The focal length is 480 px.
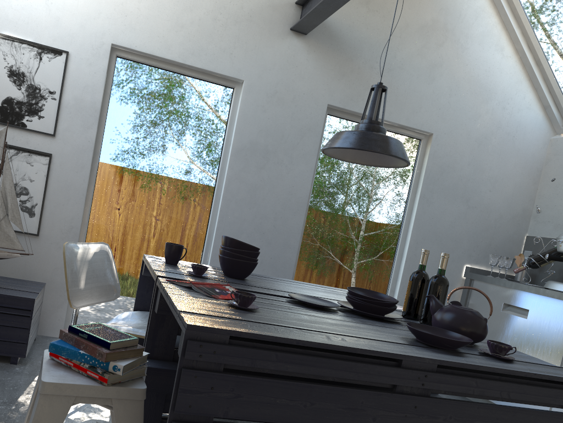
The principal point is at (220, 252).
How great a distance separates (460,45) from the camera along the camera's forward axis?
3.98 meters

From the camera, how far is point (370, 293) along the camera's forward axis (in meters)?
2.31

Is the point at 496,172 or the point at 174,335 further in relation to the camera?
the point at 496,172

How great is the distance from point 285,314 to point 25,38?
2.68m

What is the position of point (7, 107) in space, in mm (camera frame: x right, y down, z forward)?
(-1435, -974, 3239)

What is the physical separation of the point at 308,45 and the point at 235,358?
306 cm

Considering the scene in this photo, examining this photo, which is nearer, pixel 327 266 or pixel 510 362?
pixel 510 362

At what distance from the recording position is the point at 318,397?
142cm

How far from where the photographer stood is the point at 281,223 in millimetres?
3796

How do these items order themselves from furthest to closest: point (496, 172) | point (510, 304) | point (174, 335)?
1. point (496, 172)
2. point (510, 304)
3. point (174, 335)

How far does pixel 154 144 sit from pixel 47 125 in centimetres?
75

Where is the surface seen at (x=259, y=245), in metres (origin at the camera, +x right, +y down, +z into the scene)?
(0.30, -0.05, 3.78)

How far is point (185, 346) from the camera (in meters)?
1.32

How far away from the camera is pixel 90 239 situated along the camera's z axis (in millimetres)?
3561

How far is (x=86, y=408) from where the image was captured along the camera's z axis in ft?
8.06

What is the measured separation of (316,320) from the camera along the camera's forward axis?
1802mm

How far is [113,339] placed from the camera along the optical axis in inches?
63.5

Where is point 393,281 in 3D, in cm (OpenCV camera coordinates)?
(148, 25, 415)

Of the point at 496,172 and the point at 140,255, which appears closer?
the point at 140,255

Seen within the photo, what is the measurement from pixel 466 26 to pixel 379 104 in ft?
7.60

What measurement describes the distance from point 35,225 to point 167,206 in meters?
0.96

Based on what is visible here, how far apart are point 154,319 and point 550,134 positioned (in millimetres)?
4142

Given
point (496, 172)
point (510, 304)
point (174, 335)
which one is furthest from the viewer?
point (496, 172)
